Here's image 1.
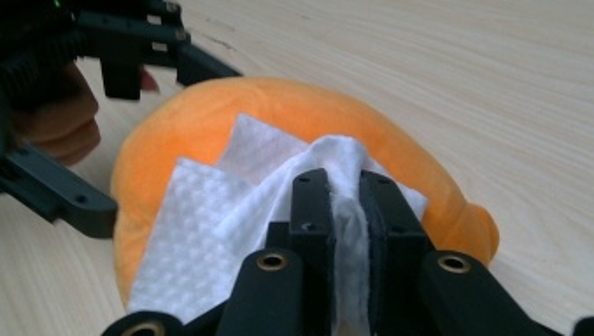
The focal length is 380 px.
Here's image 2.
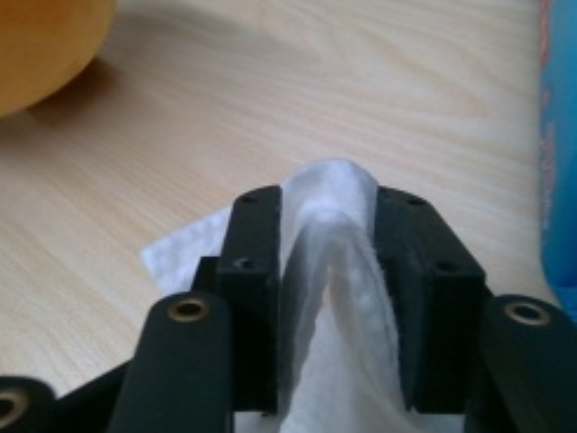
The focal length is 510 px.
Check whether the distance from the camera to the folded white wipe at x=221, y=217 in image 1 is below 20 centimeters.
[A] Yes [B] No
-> [A]
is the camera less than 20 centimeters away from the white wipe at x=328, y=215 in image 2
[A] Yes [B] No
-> [A]
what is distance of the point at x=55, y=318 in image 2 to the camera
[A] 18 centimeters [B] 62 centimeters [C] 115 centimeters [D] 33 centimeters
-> [A]
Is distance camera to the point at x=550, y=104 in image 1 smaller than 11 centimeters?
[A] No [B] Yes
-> [A]
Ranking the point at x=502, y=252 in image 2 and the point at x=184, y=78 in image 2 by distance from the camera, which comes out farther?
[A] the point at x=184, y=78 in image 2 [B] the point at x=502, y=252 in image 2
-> [A]
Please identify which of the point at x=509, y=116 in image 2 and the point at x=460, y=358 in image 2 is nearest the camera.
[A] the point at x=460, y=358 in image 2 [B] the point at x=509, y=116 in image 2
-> [A]
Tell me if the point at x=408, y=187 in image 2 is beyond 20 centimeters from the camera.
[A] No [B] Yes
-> [A]
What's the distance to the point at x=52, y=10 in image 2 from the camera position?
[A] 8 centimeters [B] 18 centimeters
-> [B]
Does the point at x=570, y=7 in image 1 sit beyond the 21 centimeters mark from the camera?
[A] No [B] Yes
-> [B]
